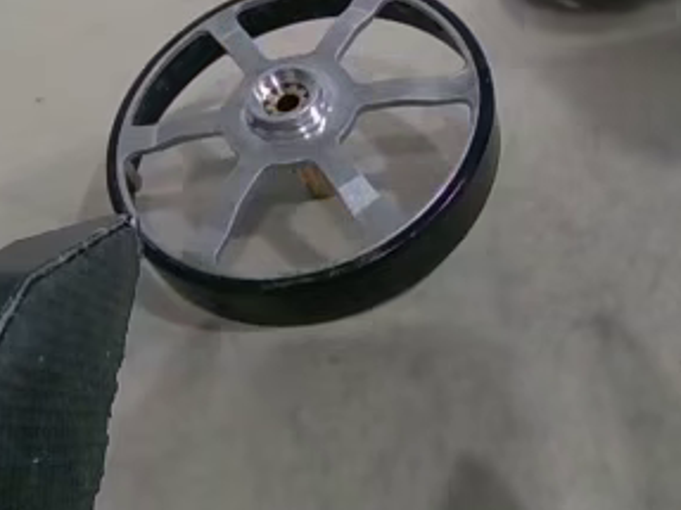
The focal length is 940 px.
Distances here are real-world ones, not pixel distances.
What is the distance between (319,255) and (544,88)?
74 millimetres

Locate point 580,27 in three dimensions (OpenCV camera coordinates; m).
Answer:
(0.064, -0.061, 0.240)

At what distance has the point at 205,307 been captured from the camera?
7.21 inches

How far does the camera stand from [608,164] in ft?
0.652

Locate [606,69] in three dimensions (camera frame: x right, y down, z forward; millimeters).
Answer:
(66, -46, 224)

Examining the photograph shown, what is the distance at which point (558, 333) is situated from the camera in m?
0.168

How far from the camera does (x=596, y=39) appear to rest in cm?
23.5

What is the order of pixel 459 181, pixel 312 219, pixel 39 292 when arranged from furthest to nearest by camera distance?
1. pixel 312 219
2. pixel 459 181
3. pixel 39 292

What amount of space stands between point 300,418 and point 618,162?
9.0 centimetres

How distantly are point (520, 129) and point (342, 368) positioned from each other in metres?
0.077

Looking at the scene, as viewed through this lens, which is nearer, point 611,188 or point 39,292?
point 39,292

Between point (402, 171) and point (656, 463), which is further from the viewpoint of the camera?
point (402, 171)

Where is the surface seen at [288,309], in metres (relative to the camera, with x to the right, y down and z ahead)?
(-0.009, 0.010, 0.174)

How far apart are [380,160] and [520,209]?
0.036 meters

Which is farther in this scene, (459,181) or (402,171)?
(402,171)

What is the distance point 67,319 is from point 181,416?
0.287 ft

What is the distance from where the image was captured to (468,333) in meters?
0.172

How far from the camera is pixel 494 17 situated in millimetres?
250

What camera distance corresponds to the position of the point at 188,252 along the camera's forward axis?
0.588 feet

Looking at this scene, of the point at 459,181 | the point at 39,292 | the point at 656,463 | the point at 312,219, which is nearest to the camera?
the point at 39,292

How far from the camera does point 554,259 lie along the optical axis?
0.595ft

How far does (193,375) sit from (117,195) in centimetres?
4.1

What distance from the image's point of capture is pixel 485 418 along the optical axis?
6.20 inches
